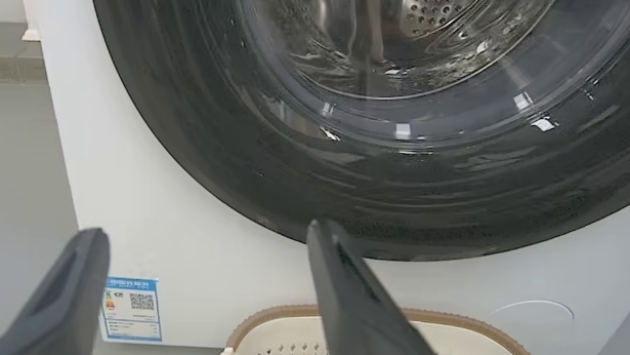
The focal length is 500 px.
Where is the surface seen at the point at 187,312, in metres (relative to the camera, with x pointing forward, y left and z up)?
(0.528, 0.135, -0.144)

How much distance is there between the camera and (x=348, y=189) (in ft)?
1.366

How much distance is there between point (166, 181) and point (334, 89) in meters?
0.163

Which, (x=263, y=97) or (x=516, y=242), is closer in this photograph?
(x=263, y=97)

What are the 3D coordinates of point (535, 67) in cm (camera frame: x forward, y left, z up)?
(42.8, -17.0, 8.7)

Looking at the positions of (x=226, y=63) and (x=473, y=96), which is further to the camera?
(x=473, y=96)

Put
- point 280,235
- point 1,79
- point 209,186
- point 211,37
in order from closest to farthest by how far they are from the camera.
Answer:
point 211,37 → point 209,186 → point 280,235 → point 1,79

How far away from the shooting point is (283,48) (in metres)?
0.396

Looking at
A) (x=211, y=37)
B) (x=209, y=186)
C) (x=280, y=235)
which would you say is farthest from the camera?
(x=280, y=235)

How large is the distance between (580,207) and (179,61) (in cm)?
32.3

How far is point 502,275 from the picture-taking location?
1.747ft

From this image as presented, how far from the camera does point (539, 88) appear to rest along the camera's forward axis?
42.5cm

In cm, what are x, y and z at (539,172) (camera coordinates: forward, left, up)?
(41.7, -16.6, 0.4)

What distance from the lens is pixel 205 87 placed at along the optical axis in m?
0.360

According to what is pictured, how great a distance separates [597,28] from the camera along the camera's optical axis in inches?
15.82

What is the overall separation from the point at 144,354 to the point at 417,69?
0.431 metres

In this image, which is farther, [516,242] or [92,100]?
[516,242]

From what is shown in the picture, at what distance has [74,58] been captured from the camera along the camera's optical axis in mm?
353

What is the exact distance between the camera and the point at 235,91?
14.63 inches

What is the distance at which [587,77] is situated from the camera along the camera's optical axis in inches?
15.88

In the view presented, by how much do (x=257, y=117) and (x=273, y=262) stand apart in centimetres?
16.8

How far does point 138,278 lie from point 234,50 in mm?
260

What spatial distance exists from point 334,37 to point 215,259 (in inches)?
9.17
